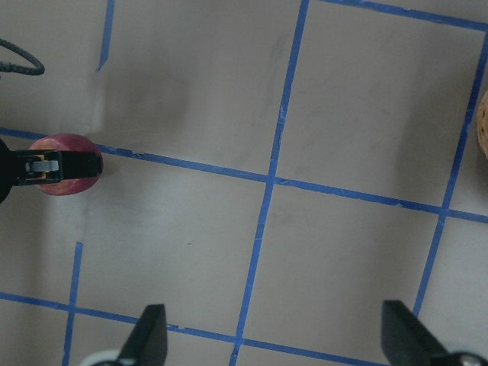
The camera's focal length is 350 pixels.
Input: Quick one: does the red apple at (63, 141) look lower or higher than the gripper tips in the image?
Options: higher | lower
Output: higher
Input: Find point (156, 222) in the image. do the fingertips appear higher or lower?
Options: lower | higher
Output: lower
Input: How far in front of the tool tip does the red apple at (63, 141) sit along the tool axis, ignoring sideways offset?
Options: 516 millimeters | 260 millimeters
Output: 260 millimeters
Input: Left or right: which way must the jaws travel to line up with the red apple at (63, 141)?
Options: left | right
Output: left
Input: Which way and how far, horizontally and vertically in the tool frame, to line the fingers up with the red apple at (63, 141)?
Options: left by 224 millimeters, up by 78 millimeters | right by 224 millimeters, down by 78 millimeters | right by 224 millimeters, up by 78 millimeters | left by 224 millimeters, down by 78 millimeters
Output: left by 224 millimeters, up by 78 millimeters
